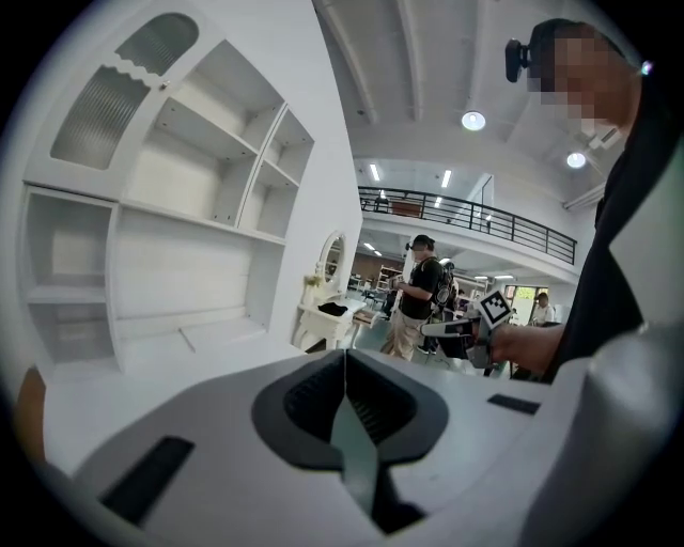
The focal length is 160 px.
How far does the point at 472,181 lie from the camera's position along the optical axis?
4.039 m

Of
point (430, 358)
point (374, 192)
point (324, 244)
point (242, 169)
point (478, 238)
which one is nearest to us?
point (242, 169)

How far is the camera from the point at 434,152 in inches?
145.94

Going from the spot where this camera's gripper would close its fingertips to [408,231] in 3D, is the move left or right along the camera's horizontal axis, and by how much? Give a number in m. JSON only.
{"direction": "right", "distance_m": 1.754}

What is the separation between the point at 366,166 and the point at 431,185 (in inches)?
91.90

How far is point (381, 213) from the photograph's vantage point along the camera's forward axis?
4.306 m

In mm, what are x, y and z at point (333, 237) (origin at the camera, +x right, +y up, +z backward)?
(-96, 417, -1736)

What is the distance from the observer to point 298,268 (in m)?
1.372

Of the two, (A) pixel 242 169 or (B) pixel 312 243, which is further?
(B) pixel 312 243

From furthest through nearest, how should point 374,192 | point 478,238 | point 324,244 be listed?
1. point 374,192
2. point 478,238
3. point 324,244

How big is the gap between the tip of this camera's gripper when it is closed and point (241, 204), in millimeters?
648

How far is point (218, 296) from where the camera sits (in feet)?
2.448

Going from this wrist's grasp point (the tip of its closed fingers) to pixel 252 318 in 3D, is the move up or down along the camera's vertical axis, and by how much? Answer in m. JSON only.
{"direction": "down", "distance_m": 0.211}

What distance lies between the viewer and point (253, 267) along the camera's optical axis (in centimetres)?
88.8

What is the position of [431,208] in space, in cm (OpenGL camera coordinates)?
(253.1, 191.7, -409.3)

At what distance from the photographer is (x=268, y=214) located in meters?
0.835

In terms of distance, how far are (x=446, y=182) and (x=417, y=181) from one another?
95.9 cm

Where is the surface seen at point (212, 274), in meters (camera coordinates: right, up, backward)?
(-0.662, 0.008, -0.689)

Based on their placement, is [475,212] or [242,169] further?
[475,212]

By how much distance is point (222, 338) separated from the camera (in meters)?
0.628

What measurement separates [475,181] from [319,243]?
19.519 ft

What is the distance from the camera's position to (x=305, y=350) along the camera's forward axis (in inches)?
73.11

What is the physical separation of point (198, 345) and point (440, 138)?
248.40 inches

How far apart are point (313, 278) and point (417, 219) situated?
11.910ft

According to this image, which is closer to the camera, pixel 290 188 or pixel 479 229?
pixel 290 188

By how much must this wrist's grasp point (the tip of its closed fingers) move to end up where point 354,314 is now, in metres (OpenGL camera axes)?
(0.125, -0.399, -1.721)

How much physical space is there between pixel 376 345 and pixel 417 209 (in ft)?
12.298
